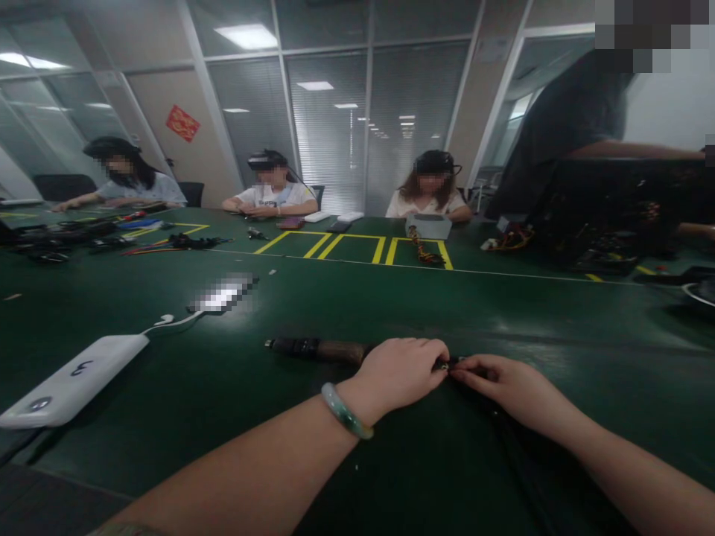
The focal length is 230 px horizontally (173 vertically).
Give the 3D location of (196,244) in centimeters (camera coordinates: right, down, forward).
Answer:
(-56.0, -10.7, 78.6)

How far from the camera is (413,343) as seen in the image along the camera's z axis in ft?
1.04

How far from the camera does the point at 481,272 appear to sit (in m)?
0.64

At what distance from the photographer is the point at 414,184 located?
1.21 m

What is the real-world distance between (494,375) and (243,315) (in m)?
0.44

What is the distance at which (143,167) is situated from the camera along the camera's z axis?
1.49 meters

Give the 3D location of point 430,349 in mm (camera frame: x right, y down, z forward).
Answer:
(95, 140, 302)

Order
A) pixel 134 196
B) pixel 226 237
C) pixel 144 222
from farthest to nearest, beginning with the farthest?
pixel 134 196
pixel 144 222
pixel 226 237

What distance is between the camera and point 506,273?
628 mm

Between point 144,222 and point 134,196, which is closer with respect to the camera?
point 144,222

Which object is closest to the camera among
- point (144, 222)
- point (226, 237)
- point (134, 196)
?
point (226, 237)

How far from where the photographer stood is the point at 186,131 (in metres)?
2.69

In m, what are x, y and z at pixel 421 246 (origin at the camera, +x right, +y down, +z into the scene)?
(0.215, -0.095, 0.776)

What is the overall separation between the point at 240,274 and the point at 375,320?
35.7cm

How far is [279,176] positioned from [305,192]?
187 mm

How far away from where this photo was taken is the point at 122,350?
34.5 cm

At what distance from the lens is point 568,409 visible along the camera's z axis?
251 millimetres

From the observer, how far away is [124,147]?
1.41 meters

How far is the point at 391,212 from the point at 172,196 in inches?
61.46

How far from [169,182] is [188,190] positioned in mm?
135

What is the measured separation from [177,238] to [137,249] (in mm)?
123

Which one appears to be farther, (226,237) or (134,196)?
(134,196)
